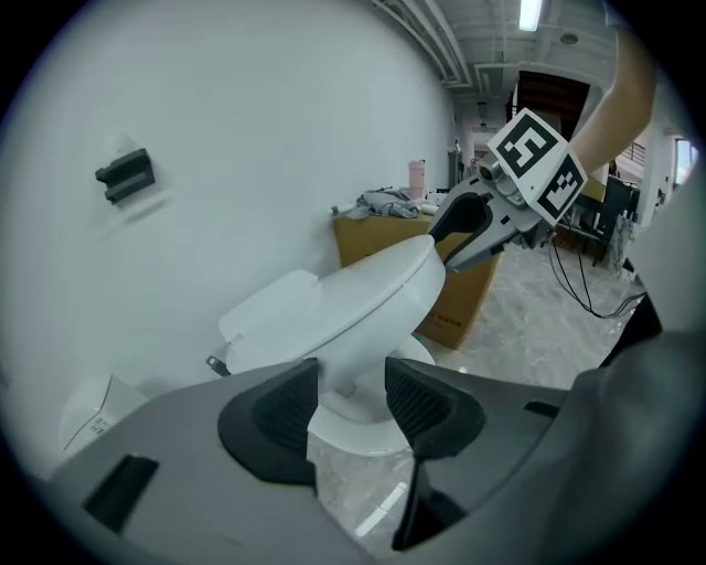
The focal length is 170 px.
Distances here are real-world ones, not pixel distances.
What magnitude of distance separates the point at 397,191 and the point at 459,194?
647 mm

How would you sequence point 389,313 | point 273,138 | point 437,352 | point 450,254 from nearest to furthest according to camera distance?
point 389,313, point 450,254, point 273,138, point 437,352

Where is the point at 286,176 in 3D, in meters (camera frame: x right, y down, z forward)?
(-0.287, -0.467, 0.653)

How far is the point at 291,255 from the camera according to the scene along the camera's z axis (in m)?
0.807

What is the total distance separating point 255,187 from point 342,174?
1.698ft

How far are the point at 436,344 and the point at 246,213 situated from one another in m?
1.173

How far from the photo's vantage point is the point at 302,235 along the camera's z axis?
0.821 meters

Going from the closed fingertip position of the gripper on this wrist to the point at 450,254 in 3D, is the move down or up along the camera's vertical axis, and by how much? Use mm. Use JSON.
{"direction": "up", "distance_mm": 85}

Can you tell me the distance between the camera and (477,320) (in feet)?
3.050

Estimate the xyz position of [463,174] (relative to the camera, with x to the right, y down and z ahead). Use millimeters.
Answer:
(2309, -2123, 2660)

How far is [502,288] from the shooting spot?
1.091 metres

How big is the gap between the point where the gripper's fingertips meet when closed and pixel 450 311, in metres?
0.784

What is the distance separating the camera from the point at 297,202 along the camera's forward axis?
29.14 inches

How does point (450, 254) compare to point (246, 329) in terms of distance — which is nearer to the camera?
point (450, 254)

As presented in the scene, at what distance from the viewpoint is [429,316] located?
32.77 inches

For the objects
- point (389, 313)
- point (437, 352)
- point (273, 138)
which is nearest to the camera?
point (389, 313)

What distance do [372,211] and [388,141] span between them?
34.14 inches

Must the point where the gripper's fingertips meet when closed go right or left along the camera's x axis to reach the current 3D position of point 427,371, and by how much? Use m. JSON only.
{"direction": "right", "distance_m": 0.028}

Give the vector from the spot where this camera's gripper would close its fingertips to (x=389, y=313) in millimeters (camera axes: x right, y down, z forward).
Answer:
(18, -31, -6)

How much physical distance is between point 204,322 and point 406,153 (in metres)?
1.964

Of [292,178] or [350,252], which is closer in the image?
[292,178]

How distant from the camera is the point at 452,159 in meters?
2.457

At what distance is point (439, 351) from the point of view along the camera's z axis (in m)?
0.843

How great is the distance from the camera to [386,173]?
1.191 m

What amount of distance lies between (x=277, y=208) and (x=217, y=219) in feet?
0.846

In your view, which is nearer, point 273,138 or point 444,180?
point 273,138

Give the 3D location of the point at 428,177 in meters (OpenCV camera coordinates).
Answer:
(1.031, -1.345, 1.866)
